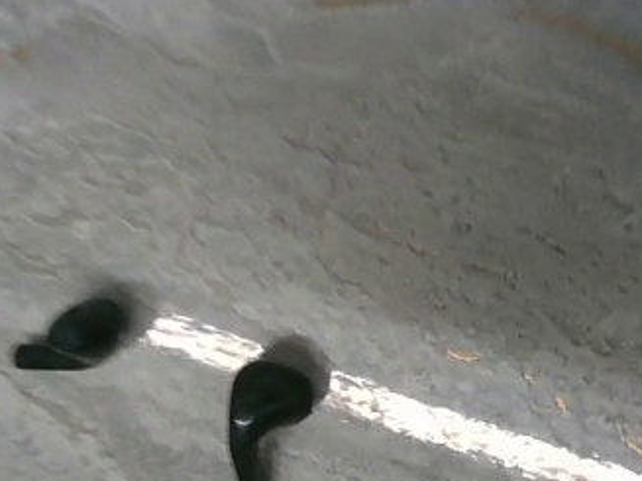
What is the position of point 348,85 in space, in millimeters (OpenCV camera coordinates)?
(5, -27, 139)

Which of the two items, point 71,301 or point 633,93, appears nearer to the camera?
point 633,93

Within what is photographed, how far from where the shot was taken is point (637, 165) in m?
0.127

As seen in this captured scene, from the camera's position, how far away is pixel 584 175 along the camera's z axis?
12.9cm

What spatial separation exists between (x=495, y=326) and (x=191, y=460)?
0.237ft

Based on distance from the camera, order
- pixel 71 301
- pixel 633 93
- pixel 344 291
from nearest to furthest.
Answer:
pixel 633 93
pixel 344 291
pixel 71 301

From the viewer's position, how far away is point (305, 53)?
0.462ft

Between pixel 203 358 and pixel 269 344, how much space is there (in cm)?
1.6

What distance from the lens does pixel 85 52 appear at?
0.508 feet

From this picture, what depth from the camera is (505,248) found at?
5.32 inches

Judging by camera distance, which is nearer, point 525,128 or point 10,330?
point 525,128

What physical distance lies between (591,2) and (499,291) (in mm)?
49

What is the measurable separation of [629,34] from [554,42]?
0.44 inches

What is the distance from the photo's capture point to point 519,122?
131 mm

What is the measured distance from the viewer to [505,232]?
13.5 centimetres

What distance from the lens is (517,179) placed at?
0.436ft

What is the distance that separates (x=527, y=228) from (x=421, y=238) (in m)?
0.018

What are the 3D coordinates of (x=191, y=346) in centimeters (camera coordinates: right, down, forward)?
(-2.7, 2.2, 15.9)

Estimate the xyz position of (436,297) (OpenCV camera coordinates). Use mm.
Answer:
(21, 11, 140)

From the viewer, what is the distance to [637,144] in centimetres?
12.6

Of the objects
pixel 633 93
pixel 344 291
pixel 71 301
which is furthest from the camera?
pixel 71 301

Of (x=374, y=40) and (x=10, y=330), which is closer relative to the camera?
(x=374, y=40)

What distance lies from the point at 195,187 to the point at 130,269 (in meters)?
0.024
